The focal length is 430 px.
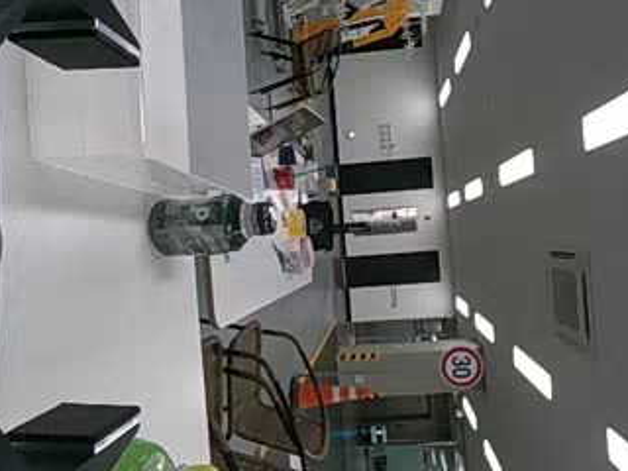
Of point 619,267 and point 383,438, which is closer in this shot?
point 619,267

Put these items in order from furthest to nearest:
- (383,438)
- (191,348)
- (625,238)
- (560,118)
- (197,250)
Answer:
(383,438) > (560,118) > (625,238) > (191,348) > (197,250)

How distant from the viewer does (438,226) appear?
22.886ft

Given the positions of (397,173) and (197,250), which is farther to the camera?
(397,173)

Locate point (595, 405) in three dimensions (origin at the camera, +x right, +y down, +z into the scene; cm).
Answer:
(220.5, 133.4, 312.9)

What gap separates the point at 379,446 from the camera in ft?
22.21

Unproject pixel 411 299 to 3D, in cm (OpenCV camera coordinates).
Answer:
(162.6, 106.2, 699.0)

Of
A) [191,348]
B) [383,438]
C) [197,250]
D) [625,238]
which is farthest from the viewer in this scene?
[383,438]

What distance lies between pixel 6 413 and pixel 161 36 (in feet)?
1.43

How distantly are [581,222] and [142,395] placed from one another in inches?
141.36

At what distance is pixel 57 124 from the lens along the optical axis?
32.8 centimetres

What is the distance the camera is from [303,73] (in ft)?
12.96

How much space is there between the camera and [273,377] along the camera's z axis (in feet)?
5.27

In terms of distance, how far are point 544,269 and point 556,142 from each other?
3.936 ft

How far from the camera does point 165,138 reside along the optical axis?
20.86 inches

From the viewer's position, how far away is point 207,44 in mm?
588

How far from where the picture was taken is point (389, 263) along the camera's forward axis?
7.02 m

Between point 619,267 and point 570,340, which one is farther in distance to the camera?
point 570,340

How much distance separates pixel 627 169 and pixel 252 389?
2.68 meters

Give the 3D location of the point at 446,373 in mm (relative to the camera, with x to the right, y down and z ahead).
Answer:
(1360, 1419, 4256)

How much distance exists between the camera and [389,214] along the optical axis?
7030 mm

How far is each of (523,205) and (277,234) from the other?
3704mm

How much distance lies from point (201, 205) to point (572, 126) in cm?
368.1
